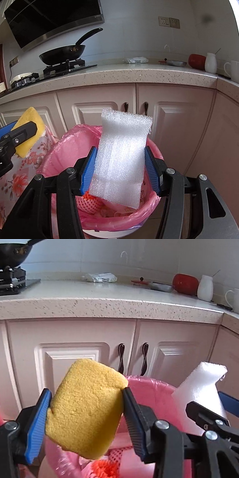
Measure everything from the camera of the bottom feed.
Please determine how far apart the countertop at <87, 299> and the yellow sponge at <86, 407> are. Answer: ~24.4 cm
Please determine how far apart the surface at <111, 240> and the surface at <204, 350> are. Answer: ~69.7 cm
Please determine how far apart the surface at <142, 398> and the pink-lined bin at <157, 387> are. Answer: ~3.9 cm
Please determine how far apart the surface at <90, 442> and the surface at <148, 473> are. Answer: ~22.0 cm
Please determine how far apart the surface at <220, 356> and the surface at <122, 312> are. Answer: ~36.4 cm
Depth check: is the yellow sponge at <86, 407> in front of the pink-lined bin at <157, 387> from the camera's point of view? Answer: Yes
